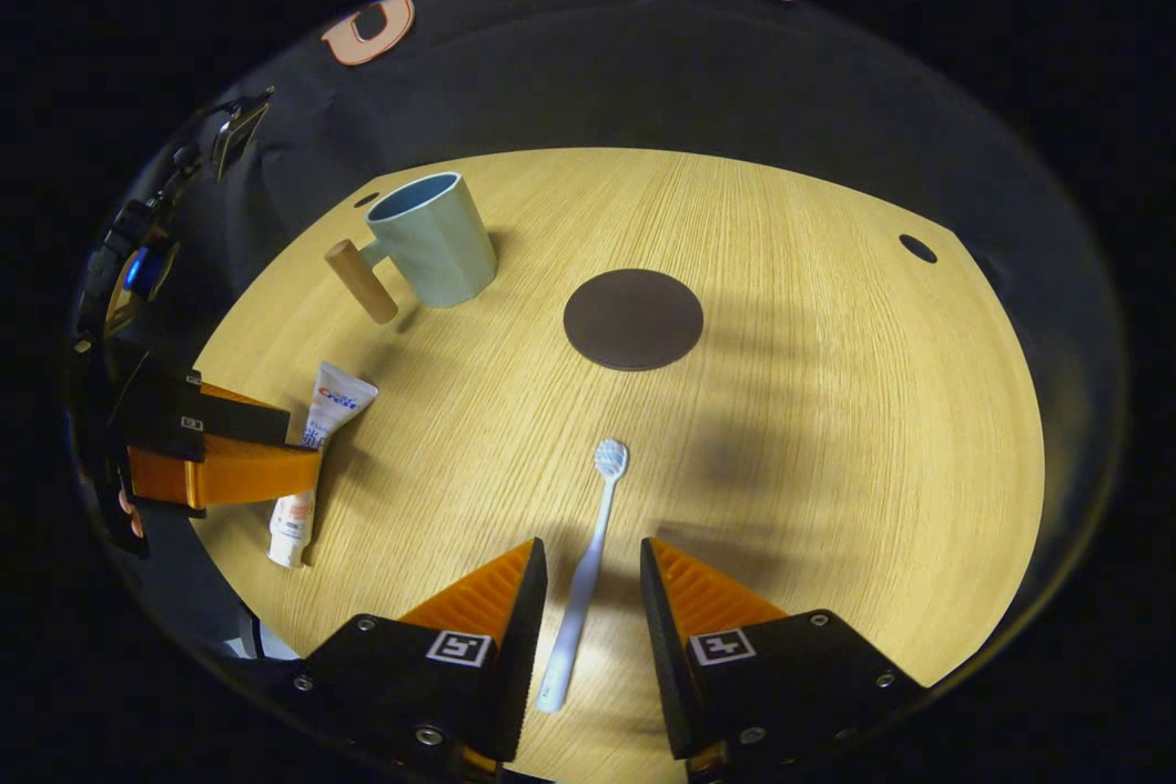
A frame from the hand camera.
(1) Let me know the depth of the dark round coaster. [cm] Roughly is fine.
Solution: 22
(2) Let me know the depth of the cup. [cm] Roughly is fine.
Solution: 17
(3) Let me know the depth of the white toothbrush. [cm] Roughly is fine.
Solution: 17
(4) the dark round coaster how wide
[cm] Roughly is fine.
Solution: 9
